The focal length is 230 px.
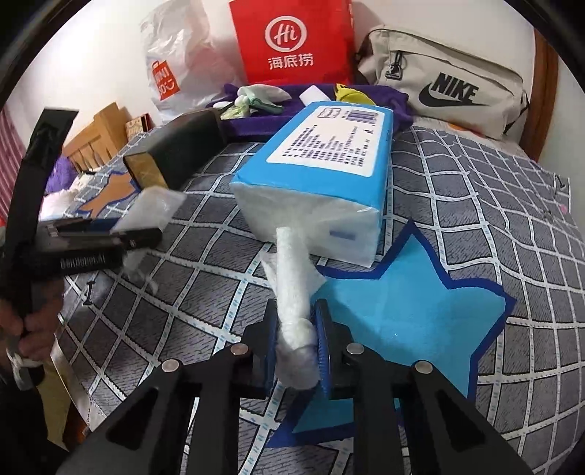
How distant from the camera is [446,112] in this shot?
285 millimetres

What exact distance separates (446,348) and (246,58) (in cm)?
56.5

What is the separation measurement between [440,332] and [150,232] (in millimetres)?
228

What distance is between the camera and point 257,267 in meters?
0.148

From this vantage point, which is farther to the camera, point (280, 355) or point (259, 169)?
point (259, 169)

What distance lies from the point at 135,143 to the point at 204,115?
342 millimetres

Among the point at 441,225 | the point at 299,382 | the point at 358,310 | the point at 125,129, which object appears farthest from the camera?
the point at 125,129

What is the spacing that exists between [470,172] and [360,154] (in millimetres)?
172

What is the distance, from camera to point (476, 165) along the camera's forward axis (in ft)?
0.685

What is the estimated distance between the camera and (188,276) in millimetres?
150

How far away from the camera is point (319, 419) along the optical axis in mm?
88

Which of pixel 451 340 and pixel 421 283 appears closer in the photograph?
pixel 451 340

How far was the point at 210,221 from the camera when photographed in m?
0.185

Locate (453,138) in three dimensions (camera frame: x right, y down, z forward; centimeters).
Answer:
(23.9, -16.9, 25.1)

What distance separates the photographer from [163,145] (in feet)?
0.627

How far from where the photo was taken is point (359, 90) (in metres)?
0.329

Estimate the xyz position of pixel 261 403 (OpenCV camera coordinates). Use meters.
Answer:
(-0.019, 0.082, 0.097)

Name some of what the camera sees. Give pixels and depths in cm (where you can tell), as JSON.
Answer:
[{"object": "red bag", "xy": [293, 40]}, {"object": "blue tissue pack", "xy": [322, 172], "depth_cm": 11.6}, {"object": "beige Nike bag", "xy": [450, 91], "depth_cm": 25.1}, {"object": "blue star", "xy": [413, 303], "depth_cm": 11.8}, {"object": "twisted white tissue", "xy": [294, 278], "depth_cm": 11.4}]
